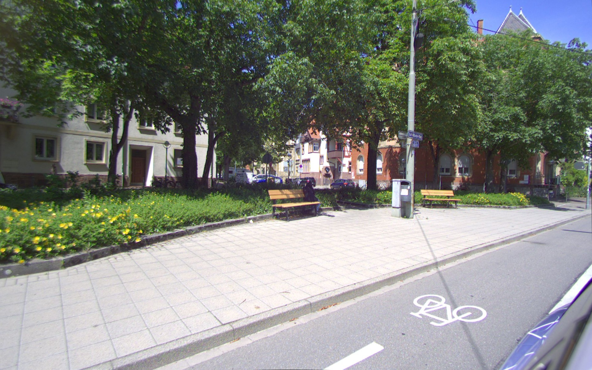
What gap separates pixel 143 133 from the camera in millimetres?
25711

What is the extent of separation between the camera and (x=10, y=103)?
720 inches

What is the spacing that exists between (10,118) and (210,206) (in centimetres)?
1922

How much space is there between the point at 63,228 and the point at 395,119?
13.2m

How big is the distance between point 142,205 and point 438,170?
32392 mm

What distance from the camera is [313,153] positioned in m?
60.6

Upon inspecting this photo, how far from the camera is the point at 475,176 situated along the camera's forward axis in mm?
34922

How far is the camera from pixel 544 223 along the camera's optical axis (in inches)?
436

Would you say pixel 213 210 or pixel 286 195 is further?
pixel 286 195

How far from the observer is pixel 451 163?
1405 inches

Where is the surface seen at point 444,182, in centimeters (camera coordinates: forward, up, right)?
(3559, -6, 1774)

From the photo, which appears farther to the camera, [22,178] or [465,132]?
[22,178]

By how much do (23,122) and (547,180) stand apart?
168 feet

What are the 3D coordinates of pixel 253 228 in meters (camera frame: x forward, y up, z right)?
(7.18, -1.07, -0.90)

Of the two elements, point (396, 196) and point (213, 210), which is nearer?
point (213, 210)

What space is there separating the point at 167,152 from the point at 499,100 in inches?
1010

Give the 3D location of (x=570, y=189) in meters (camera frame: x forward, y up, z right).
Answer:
(32.32, -0.77, 29.42)

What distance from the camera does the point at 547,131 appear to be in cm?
1790

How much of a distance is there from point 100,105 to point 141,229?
10.5 metres

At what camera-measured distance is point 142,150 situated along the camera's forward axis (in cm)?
2642

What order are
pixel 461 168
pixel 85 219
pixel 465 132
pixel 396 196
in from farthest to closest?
pixel 461 168 → pixel 465 132 → pixel 396 196 → pixel 85 219

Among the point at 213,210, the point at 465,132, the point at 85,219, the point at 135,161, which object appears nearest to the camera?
the point at 85,219

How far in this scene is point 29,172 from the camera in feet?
65.7
